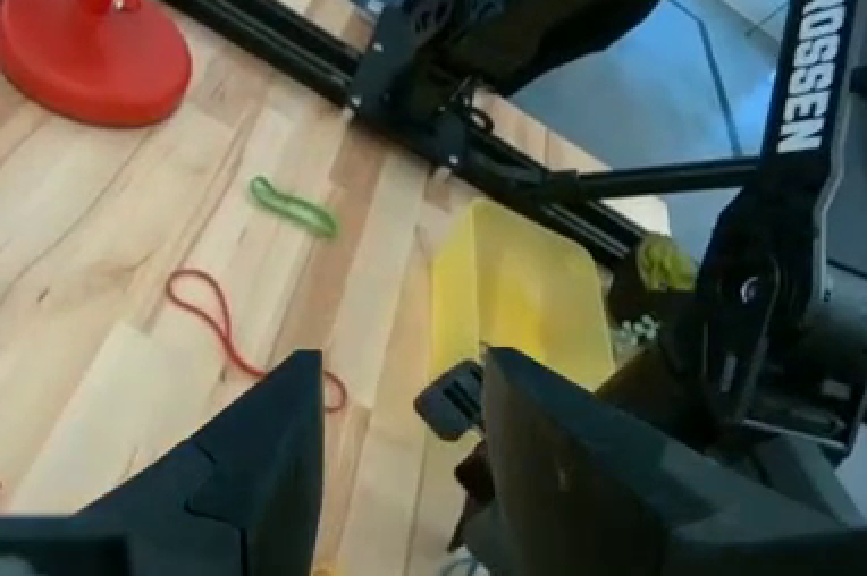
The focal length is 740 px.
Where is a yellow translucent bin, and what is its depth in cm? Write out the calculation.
Location: (514, 273)
Opposite edges: (432, 287), (602, 299)
Span in pixels = √((602 − 432)² + (299 − 287)²) = 170 px
True span ≈ 14.5 cm
Distance = focal length × true span ÷ span in pixels = 740 × 14.5 ÷ 170 = 63.1 cm
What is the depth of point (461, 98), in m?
0.774
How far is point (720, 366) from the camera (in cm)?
29.6
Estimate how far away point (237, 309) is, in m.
0.499
